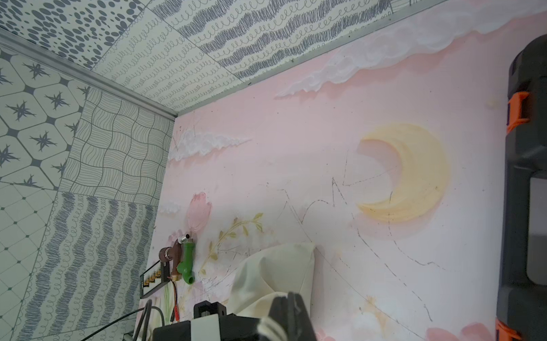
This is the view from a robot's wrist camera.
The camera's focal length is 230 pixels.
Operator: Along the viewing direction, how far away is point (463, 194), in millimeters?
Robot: 289 millimeters.
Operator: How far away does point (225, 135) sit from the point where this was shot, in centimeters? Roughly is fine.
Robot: About 67 centimeters from the camera.
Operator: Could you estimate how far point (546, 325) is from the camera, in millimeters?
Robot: Roughly 174 millimeters from the viewpoint.
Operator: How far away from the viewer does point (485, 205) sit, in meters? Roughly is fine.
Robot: I'd say 0.27 meters.
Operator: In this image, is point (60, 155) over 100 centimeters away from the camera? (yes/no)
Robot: no
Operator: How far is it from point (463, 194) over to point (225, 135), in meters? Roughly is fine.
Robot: About 0.56 meters, straight-line.
